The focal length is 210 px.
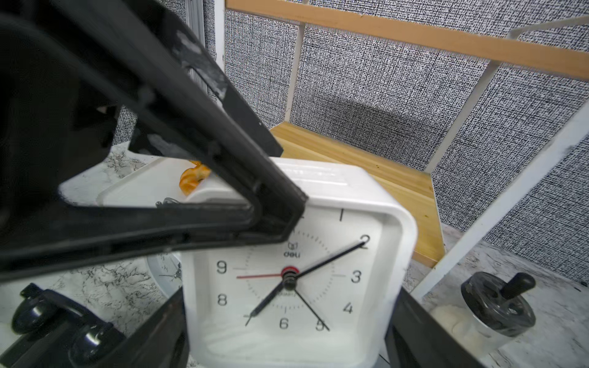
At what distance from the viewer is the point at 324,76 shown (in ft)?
1.921

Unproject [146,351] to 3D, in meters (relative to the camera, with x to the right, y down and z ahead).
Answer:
(-0.043, 0.049, 0.063)

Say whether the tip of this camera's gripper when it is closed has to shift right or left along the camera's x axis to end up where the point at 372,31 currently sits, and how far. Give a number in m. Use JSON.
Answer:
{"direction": "right", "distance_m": 0.065}

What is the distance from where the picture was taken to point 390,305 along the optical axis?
3.05 inches

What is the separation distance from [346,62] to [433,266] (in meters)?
0.496

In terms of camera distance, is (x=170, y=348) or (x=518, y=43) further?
(x=518, y=43)

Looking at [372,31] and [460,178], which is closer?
[372,31]

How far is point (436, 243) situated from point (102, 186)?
0.607m

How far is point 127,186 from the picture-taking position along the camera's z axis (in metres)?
0.451

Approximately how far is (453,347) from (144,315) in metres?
0.346

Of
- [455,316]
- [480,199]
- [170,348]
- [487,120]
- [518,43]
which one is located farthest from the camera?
[480,199]

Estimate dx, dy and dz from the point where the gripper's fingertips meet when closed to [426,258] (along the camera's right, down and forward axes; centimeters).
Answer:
(14.8, 2.8, 12.3)

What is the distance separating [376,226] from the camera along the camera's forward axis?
3.02 inches

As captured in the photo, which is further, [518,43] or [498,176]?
[498,176]

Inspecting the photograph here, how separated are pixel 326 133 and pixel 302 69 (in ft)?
0.617

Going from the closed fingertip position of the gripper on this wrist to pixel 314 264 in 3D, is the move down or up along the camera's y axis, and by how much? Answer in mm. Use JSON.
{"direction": "up", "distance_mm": 20}

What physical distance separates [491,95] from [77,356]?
2.341 feet

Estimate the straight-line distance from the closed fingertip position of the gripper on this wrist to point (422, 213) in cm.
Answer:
25.1

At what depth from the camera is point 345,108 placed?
59.0 centimetres

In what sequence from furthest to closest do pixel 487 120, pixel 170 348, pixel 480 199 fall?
pixel 480 199 → pixel 487 120 → pixel 170 348

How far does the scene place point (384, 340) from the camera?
90 mm

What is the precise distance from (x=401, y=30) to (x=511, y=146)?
0.507m

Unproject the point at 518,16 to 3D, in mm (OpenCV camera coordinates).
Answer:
(422, -274, 373)

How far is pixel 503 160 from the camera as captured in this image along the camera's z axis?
0.465 m

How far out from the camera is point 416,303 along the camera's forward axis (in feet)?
0.255

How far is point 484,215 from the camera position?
17.6 centimetres

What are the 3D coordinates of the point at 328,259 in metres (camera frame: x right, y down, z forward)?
(0.016, 0.029, 0.079)
